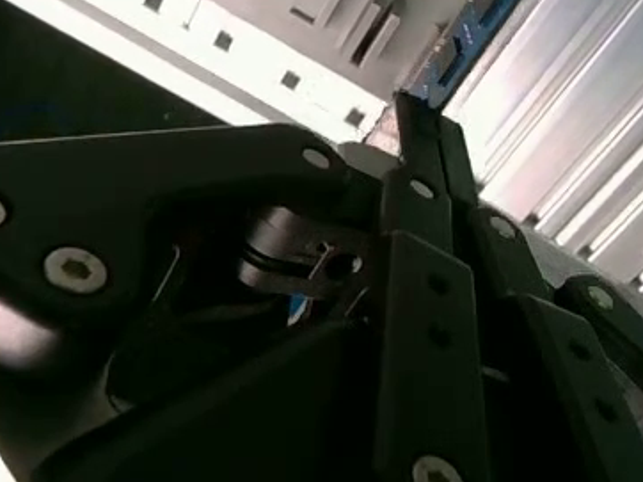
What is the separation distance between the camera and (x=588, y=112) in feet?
1.17

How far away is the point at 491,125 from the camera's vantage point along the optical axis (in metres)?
0.37

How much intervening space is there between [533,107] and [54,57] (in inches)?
42.68

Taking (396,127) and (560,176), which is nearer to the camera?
(396,127)

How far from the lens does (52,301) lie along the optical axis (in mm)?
72

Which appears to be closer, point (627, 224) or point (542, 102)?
point (542, 102)

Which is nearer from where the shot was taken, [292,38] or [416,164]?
[416,164]

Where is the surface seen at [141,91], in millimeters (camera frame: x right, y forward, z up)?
(-318, 1255, 265)

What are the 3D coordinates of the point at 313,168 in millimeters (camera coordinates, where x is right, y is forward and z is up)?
(-1, 113, 12)

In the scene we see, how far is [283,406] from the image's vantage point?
77mm

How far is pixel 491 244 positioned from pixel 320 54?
25.0 centimetres

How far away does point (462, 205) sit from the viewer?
0.13 metres

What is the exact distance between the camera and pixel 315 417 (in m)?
0.08

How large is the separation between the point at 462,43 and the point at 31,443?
129mm

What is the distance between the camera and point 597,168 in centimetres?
37.3

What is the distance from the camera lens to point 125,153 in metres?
0.10

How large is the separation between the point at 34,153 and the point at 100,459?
4.2cm

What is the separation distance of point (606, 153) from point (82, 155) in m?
0.33

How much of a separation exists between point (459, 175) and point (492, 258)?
0.091 ft

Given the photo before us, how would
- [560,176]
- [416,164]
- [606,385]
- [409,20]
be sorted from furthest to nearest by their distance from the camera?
[560,176] → [409,20] → [416,164] → [606,385]

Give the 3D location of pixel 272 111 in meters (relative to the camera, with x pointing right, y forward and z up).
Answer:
(-0.026, 0.383, 0.071)

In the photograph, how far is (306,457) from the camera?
0.07m

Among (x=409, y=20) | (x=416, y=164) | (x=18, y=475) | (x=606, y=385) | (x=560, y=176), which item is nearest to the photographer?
(x=18, y=475)
